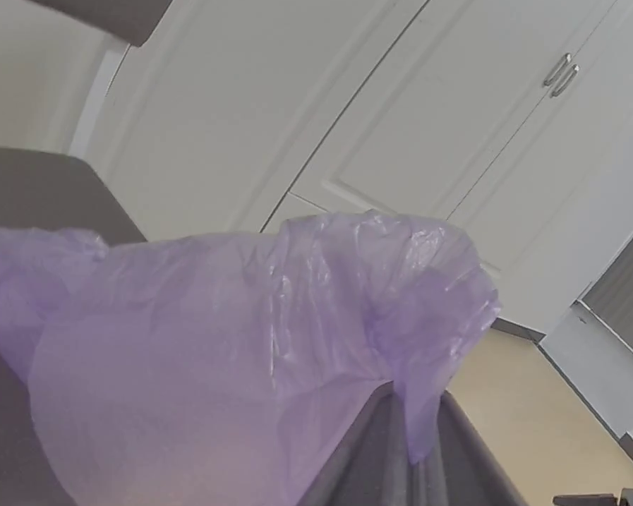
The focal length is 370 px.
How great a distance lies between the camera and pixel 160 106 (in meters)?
0.635

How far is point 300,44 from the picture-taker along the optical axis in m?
0.606

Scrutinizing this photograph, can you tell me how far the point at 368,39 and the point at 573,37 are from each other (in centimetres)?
53.6

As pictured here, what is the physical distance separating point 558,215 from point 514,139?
0.376 metres

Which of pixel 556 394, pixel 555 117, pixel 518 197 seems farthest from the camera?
pixel 556 394

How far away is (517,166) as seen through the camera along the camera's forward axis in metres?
0.841

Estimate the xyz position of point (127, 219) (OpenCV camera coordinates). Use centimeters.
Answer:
(-22.6, -3.5, 42.7)

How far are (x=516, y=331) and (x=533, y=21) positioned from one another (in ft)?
7.240

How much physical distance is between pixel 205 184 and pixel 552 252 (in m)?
1.990

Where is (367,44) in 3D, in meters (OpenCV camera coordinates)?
(0.082, -0.392, 0.619)

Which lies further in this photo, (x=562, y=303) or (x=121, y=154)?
(x=562, y=303)

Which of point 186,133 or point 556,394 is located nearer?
point 186,133

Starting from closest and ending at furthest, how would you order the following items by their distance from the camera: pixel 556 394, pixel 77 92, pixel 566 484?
pixel 77 92, pixel 566 484, pixel 556 394

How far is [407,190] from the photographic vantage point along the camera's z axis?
831 millimetres

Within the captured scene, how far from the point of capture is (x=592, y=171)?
2.961 feet

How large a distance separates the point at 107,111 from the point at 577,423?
2.453 m

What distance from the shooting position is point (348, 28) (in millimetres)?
596

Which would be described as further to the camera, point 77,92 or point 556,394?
point 556,394

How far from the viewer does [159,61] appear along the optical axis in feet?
1.926

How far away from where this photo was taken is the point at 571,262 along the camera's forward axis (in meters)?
2.007

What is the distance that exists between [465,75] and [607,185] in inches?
66.42

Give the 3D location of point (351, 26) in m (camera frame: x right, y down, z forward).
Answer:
(0.049, -0.414, 0.595)

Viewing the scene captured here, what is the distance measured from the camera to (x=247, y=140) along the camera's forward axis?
0.700 m
